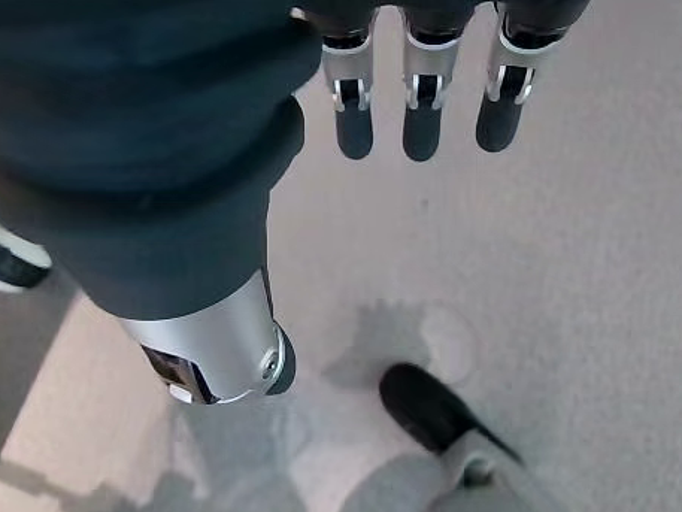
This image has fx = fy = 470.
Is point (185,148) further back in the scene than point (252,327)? nope
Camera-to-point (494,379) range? about 57 cm
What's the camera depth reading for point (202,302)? about 11 cm
